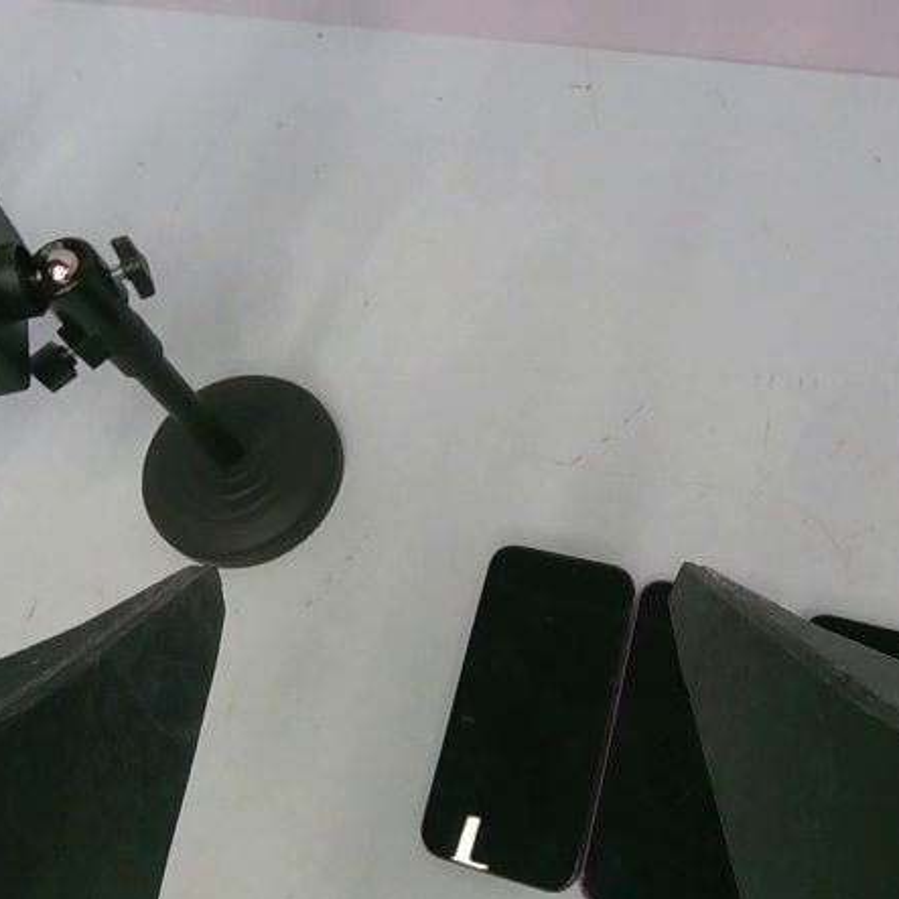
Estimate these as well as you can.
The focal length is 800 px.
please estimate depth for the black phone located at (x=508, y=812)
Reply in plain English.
The black phone located at (x=508, y=812) appears at a camera distance of 34.7 cm.
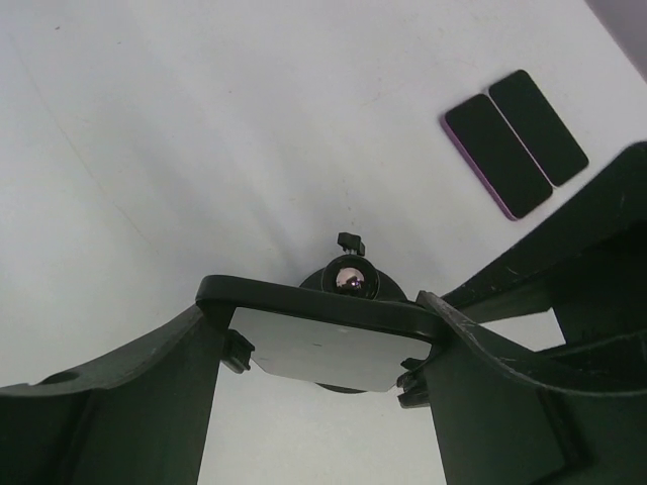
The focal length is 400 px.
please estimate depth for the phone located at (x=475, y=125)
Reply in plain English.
The phone located at (x=475, y=125) appears at a camera distance of 45.1 cm.
